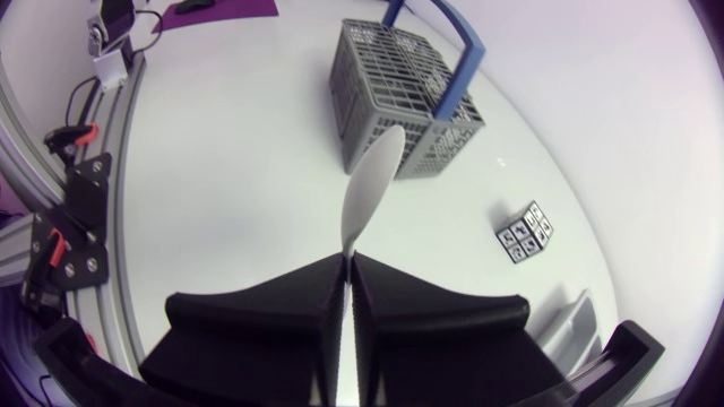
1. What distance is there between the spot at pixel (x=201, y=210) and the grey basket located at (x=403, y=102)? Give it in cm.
I get 24.8 cm.
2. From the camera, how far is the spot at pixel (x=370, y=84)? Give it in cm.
About 24.8 cm.
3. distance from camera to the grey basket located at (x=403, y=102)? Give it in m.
That's 0.251 m.
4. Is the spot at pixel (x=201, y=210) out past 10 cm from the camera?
Yes
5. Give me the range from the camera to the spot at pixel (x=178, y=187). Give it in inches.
Estimated at 10.1 in.
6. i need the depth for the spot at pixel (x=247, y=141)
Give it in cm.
31.5 cm or so.
